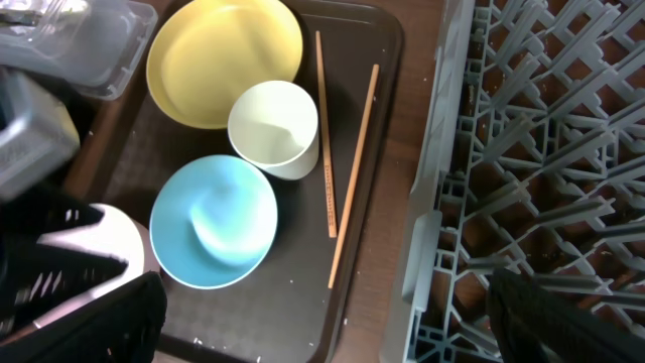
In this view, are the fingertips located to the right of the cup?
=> yes
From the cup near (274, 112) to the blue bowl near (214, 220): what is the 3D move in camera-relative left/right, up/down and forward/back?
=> left: 66 millimeters; down: 107 millimeters; forward: 23 millimeters
